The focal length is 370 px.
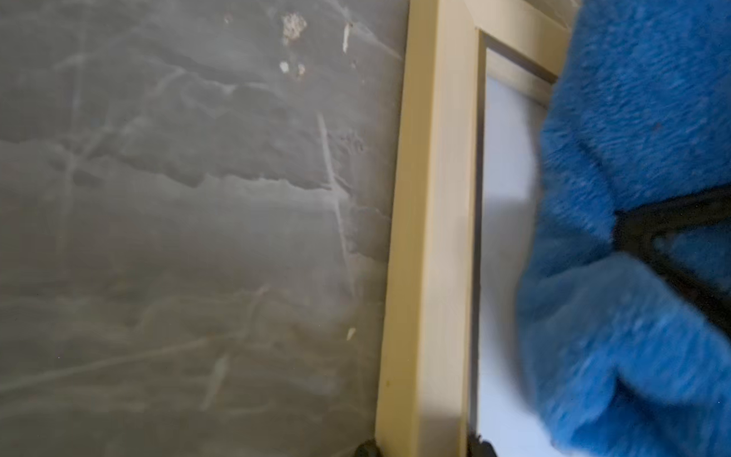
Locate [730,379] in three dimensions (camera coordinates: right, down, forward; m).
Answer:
(0.085, 0.033, 0.075)

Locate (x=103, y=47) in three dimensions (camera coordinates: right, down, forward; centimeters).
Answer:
(-5.7, -3.7, 9.4)

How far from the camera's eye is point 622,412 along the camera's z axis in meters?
0.09

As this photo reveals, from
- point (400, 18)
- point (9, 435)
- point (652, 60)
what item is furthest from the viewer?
point (400, 18)

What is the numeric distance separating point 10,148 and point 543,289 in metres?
0.13

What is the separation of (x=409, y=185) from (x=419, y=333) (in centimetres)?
3.9

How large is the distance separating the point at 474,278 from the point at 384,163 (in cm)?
4.1

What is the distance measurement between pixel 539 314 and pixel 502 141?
0.187 feet

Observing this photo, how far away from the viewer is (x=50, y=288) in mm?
81

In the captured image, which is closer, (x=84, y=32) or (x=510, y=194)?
(x=84, y=32)

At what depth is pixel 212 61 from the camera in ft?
0.34

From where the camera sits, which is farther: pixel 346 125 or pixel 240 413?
pixel 346 125

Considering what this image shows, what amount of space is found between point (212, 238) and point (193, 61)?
41 millimetres

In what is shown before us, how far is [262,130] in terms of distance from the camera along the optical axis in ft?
0.34

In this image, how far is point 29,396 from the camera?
76mm

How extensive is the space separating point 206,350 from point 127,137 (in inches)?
1.88

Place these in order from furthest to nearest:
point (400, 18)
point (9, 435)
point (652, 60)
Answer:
point (400, 18), point (652, 60), point (9, 435)

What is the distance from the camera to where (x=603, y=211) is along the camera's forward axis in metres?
0.11

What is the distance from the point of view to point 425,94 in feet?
0.35

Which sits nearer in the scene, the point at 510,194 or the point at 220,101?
the point at 220,101

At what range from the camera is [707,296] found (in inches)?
3.47

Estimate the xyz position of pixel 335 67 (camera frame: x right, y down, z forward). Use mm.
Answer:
(-8, -44, 114)

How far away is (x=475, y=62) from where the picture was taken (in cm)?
11.6
